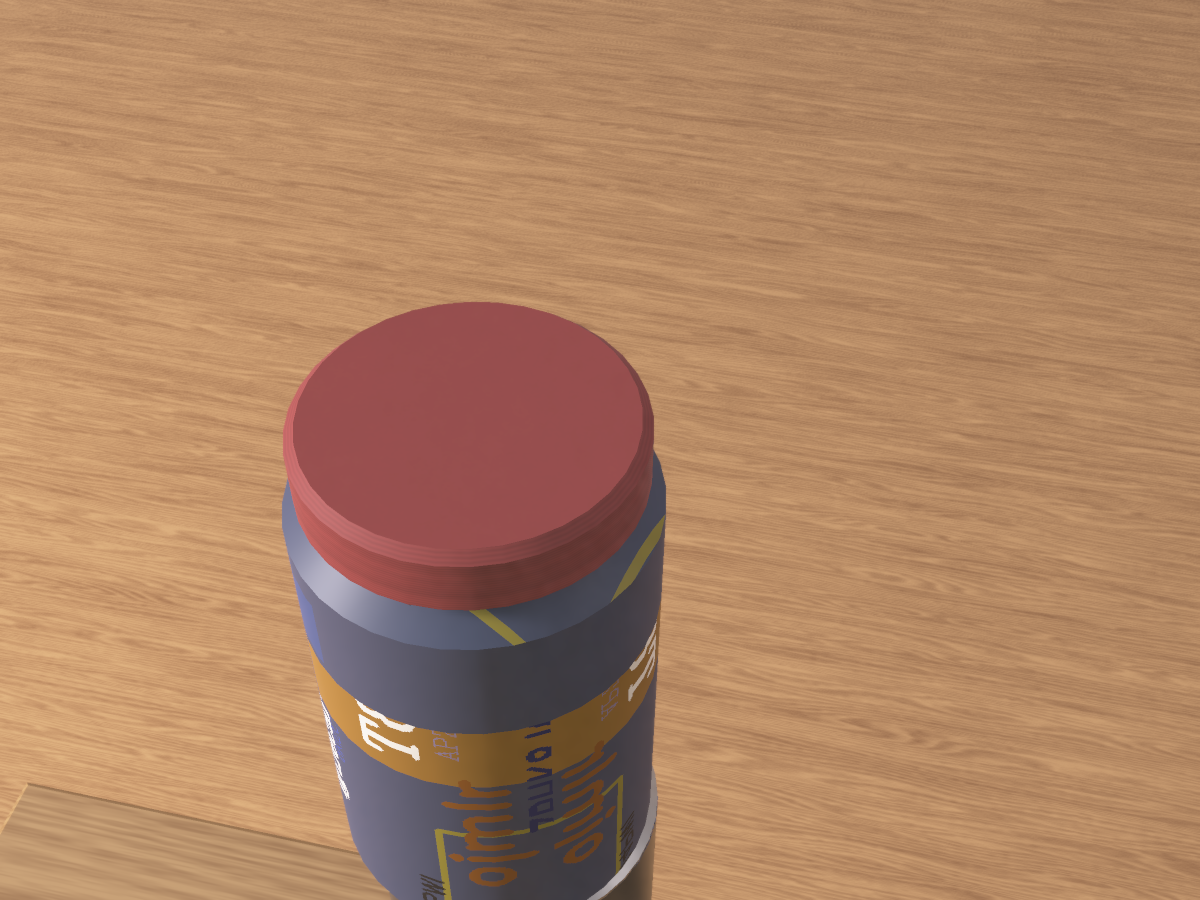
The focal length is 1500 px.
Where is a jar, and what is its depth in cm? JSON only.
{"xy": [481, 596], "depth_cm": 24.1}
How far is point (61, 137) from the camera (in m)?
2.007
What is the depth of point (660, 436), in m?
1.626
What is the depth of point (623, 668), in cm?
27.2
